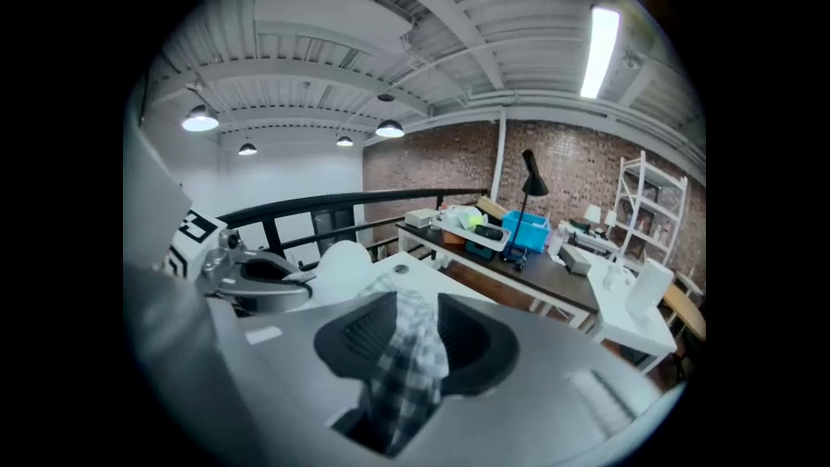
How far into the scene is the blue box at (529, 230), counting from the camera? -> Approx. 2.2 ft
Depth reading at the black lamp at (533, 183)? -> Approx. 1.6 ft
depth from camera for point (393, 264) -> Approx. 1.7 ft
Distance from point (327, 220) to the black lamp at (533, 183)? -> Approx. 22.2 ft
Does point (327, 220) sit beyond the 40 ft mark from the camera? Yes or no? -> No
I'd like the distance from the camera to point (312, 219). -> Approx. 15.7 ft
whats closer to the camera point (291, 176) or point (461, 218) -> Point (461, 218)
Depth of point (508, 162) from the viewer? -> Approx. 6.8 ft
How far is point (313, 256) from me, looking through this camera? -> Approx. 15.2 ft
